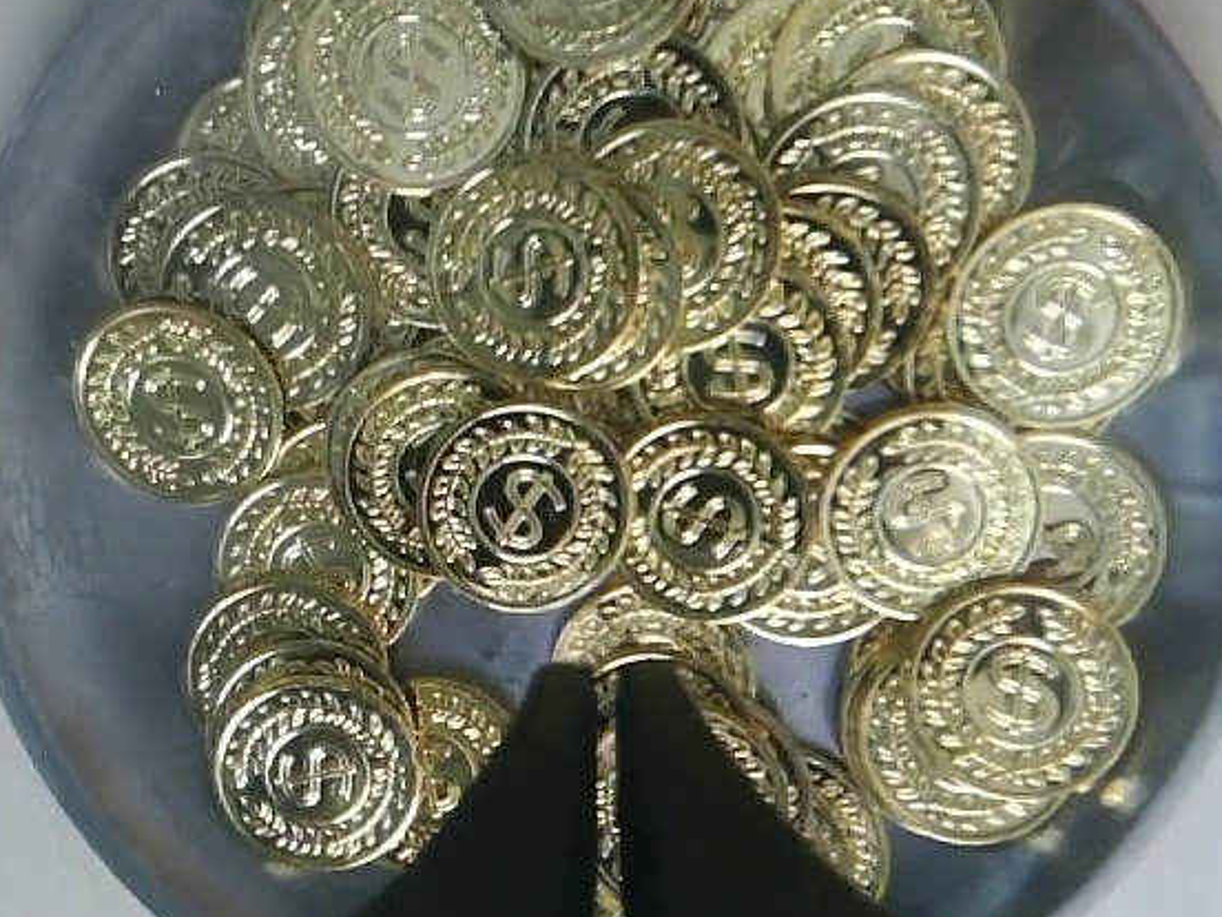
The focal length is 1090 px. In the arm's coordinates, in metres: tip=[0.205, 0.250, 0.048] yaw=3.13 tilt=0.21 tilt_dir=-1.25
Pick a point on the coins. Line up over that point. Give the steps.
Coins: at (530, 506)
Where the gripper would land: (621, 608)
Error right in the image ≈ -0.013 m
Error up in the image ≈ 0.017 m
Image right, in the arm's axes = (cos(yaw), sin(yaw)) = (cos(3.13), sin(3.13)) = (-1.000, 0.012)
Image up, in the arm's axes = (-sin(yaw), cos(yaw)) = (-0.012, -1.000)
Move = error right · image right + error up · image up = -0.013 · (-1.000, 0.012) + 0.017 · (-0.012, -1.000) = (0.013, -0.017) m
New position = tip + move = (0.205, 0.250) + (0.013, -0.017) = (0.218, 0.233) m
Distance to move = √(0.013² + (-0.017)²) = 0.021 m
Already lined up (within 0.02 m)? 0.021 ≥ 0.02, so no
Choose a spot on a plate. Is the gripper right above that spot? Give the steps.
Plate: at (69, 594)
Where the gripper would land: (621, 608)
Error right in the image ≈ -0.087 m
Error up in the image ≈ 0.000 m
Image right, in the arm's axes = (cos(yaw), sin(yaw)) = (cos(3.13), sin(3.13)) = (-1.000, 0.012)
Image up, in the arm's axes = (-sin(yaw), cos(yaw)) = (-0.012, -1.000)
Move = error right · image right + error up · image up = -0.087 · (-1.000, 0.012) + 0.000 · (-0.012, -1.000) = (0.087, -0.001) m
New position = tip + move = (0.205, 0.250) + (0.087, -0.001) = (0.292, 0.249) m
Distance to move = √(0.087² + (-0.001)²) = 0.087 m
Lined up (within 0.02 m)? 0.087 ≥ 0.02, so no
